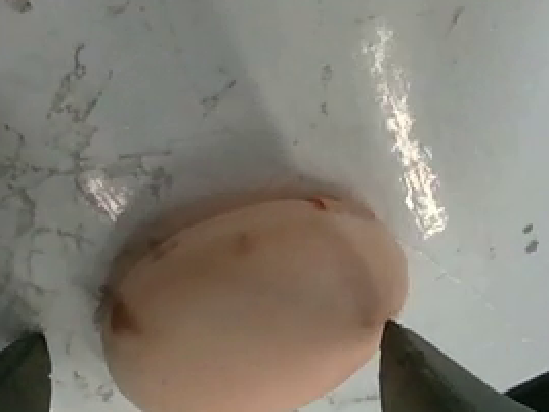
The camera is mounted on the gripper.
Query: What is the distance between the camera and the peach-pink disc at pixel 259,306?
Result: 14 cm
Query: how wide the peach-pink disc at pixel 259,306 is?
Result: 6 cm
